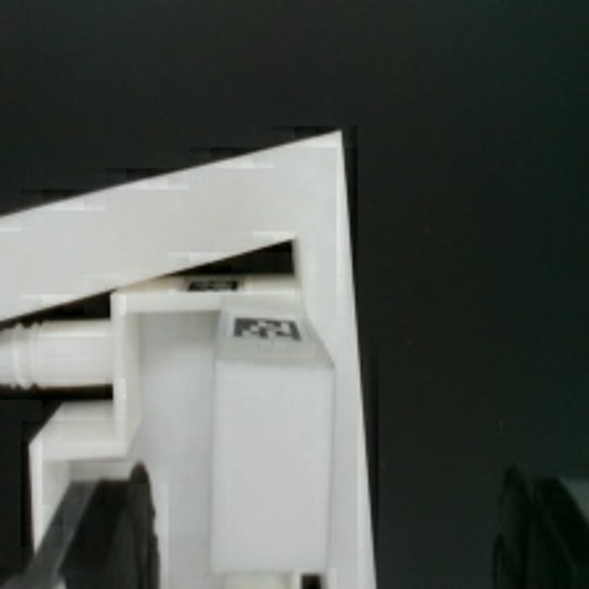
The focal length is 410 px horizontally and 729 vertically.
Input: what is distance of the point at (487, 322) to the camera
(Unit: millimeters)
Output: Roughly 203 millimeters.
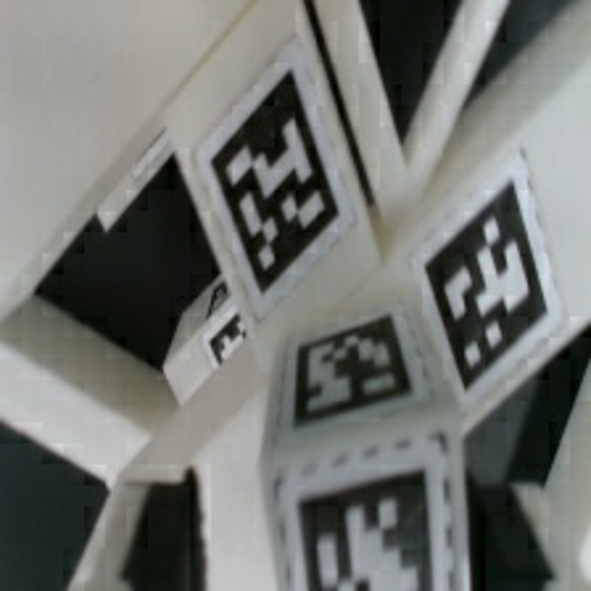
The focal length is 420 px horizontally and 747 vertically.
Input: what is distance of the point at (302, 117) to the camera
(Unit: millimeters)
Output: Roughly 91 millimeters.
